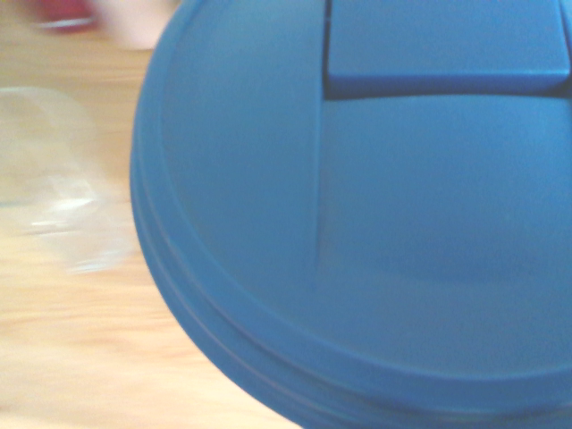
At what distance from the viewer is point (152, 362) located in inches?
15.57

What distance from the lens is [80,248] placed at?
43.1cm

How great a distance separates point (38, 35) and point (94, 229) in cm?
21.7

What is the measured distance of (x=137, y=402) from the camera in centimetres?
38.4

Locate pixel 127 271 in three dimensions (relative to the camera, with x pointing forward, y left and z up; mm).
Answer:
(424, 123, -43)

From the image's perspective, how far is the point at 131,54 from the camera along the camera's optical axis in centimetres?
51.4

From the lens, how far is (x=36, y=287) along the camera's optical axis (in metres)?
0.417

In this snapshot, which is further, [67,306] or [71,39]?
[71,39]

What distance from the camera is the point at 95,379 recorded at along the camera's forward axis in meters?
0.390

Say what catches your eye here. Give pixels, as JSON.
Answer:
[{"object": "blue lid", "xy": [375, 223]}, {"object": "glass", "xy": [54, 197]}]

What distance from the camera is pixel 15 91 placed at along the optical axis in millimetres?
492

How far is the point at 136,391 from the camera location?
38.7cm

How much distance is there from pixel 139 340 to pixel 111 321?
0.089ft

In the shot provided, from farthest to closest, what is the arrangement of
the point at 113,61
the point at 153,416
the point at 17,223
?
the point at 113,61, the point at 17,223, the point at 153,416

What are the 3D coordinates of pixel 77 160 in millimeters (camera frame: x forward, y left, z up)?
(464, 177, 47)

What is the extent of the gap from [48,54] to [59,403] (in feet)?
1.036

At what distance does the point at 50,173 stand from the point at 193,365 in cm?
20.4

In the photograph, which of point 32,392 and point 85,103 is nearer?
point 32,392
